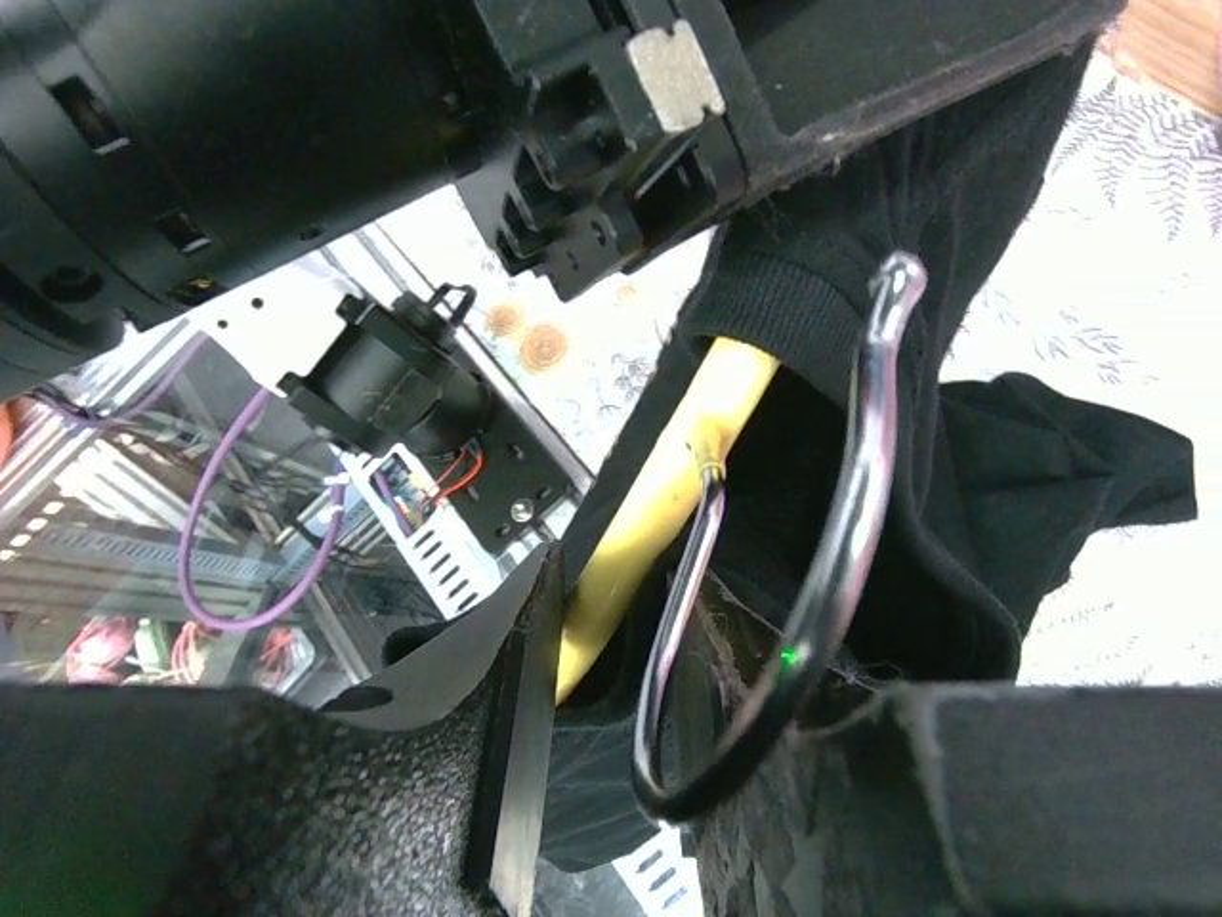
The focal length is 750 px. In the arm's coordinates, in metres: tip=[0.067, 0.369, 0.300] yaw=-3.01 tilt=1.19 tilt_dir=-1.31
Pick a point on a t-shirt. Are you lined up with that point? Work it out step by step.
T-shirt: pixel (1070, 459)
Where the gripper would land if lowered vertically: (614, 560)
Error right in the image ≈ 0.149 m
Error up in the image ≈ 0.083 m
Image right, in the arm's axes = (cos(yaw), sin(yaw)) = (cos(-3.01), sin(-3.01)) = (-0.991, -0.131)
Image up, in the arm's axes = (-sin(yaw), cos(yaw)) = (0.131, -0.991)
Move = error right × image right + error up × image up = 0.149 × (-0.991, -0.131) + 0.083 × (0.131, -0.991) = (-0.137, -0.102) m
Goal = tip + move = (0.067, 0.369) + (-0.137, -0.102) = (-0.070, 0.267) m
Length of the move = √((-0.137)² + (-0.102)²) = 0.171 m
Lined up (within 0.02 m)? 0.171 ≥ 0.02, so no
